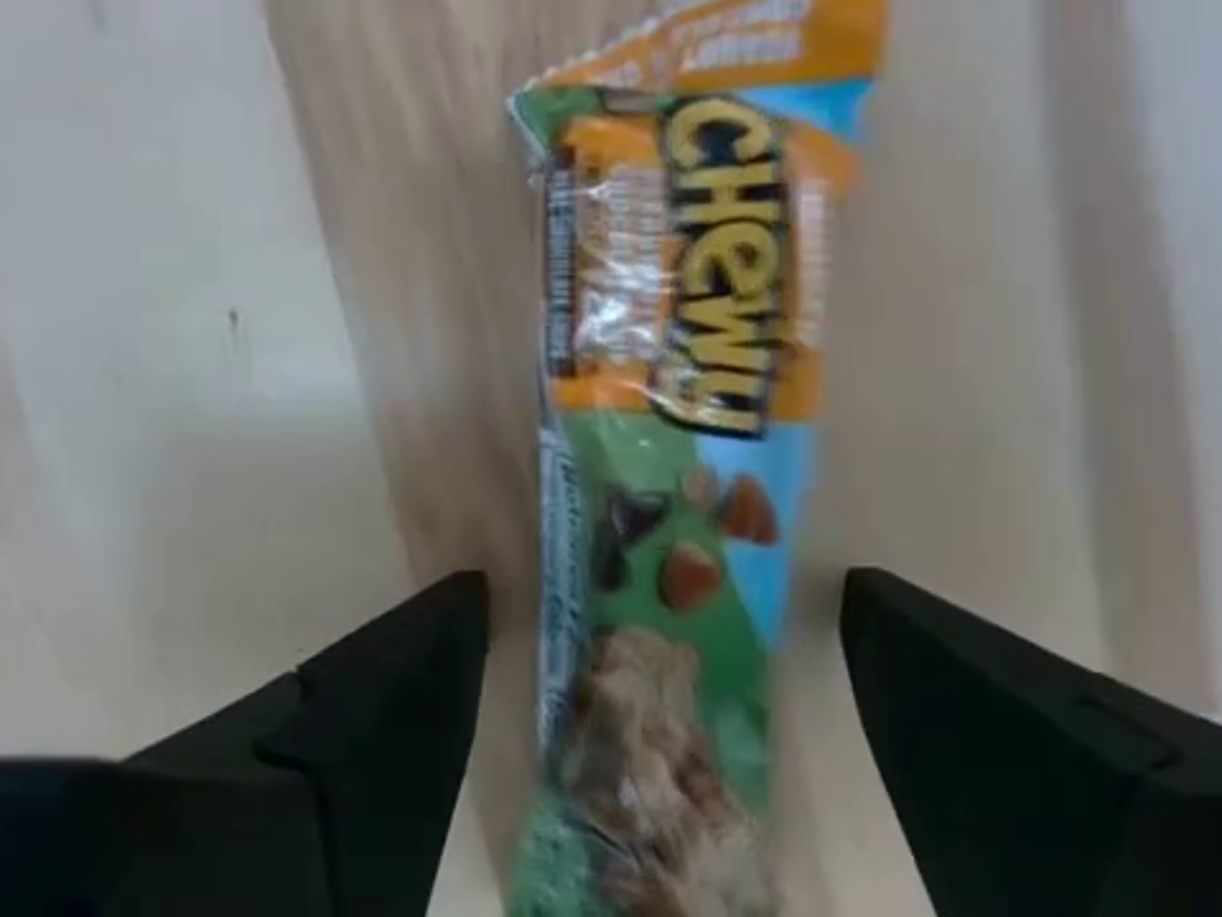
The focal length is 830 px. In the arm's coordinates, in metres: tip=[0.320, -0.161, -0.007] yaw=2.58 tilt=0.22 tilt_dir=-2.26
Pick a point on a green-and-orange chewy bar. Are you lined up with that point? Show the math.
Green-and-orange chewy bar: at (663, 485)
Spot straight below the gripper: (670, 610)
Gap right in the image ≈ -0.003 m
Gap up in the image ≈ 0.020 m
Image right, in the arm's axes = (cos(yaw), sin(yaw)) = (cos(2.58), sin(2.58)) = (-0.846, 0.533)
Image up, in the arm's axes = (-sin(yaw), cos(yaw)) = (-0.533, -0.846)
Move = gap right * image right + gap up * image up = -0.003 * (-0.846, 0.533) + 0.020 * (-0.533, -0.846) = (-0.008, -0.019) m
New position = tip + move = (0.320, -0.161) + (-0.008, -0.019) = (0.312, -0.180) m
Length of the move = sqrt((-0.008)^2 + (-0.019)^2) = 0.021 m
Lined up (within 0.02 m)? 0.021 >= 0.02, so no
